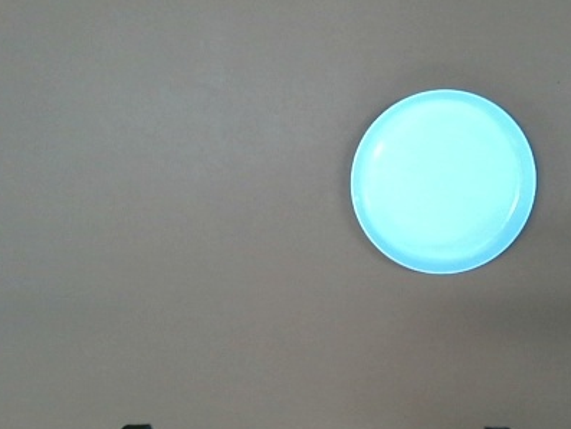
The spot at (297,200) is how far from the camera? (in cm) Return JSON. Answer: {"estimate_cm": 60.8}
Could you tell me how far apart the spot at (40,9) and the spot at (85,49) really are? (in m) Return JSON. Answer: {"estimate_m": 0.065}
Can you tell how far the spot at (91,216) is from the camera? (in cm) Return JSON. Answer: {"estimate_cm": 66.2}
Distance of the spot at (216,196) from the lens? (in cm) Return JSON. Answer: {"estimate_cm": 62.7}
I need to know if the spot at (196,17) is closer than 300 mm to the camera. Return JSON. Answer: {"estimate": false}
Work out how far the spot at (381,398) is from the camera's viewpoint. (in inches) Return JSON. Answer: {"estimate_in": 23.9}
